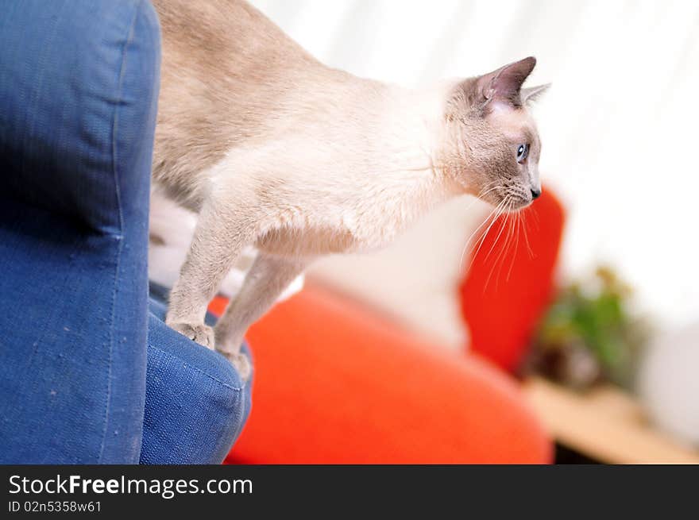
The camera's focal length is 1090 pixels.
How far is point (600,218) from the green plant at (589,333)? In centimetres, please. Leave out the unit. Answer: 19
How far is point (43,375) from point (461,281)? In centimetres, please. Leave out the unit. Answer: 112
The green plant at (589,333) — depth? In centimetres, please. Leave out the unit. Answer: 184
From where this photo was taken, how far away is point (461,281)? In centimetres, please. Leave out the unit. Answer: 168
